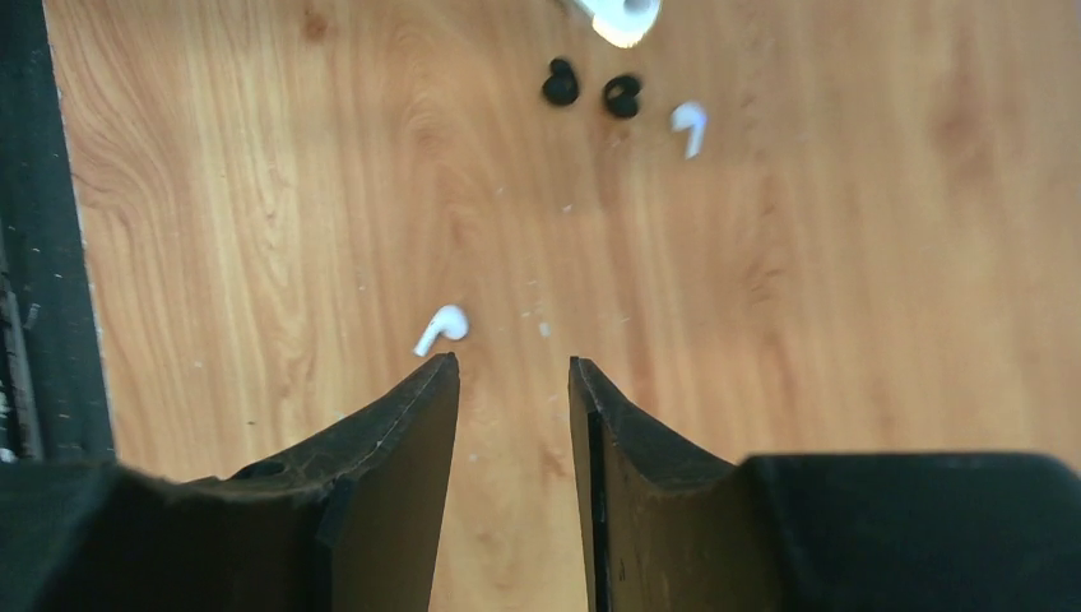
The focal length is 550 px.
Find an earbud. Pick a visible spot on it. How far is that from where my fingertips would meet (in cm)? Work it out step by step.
Where the fingertips would meet: at (513, 369), depth: about 14.9 cm
Earbud: at (448, 325), depth: about 29.2 cm
Ahead = object depth - fingertip depth = 29.2 - 14.9 = 14.3 cm
Right of the fingertips: about -4.0 cm
Down from the fingertips: about -0.6 cm
Total distance = sqrt(ahead^2 + right^2 + down^2) = sqrt(14.3^2 + (-4.0)^2 + (-0.6)^2) = 14.9 cm
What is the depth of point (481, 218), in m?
0.300
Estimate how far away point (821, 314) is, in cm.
36.1
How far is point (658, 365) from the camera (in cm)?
32.6
